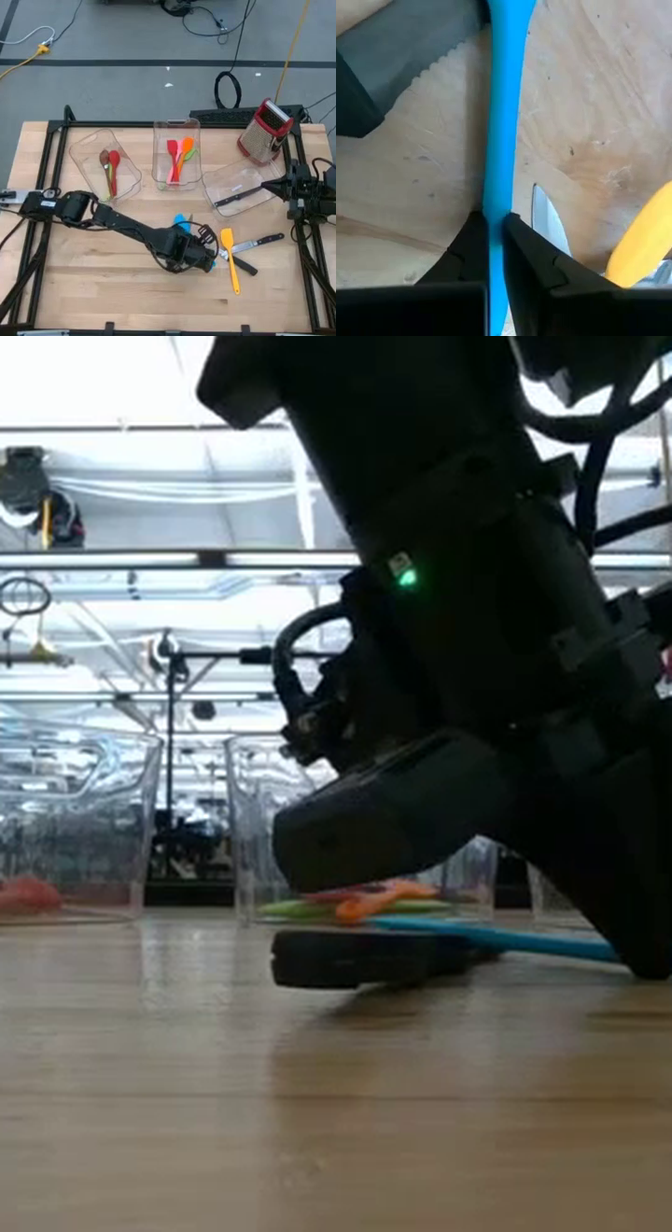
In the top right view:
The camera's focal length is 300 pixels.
Operator: what is distance of the blue spatula located at (x=497, y=112) to the camera
In centimeters, please.
Robot: 9.0 centimeters.
Operator: up or down in the picture so the gripper points at the blue spatula located at (x=497, y=112)
Robot: Go up to aim at the blue spatula located at (x=497, y=112).
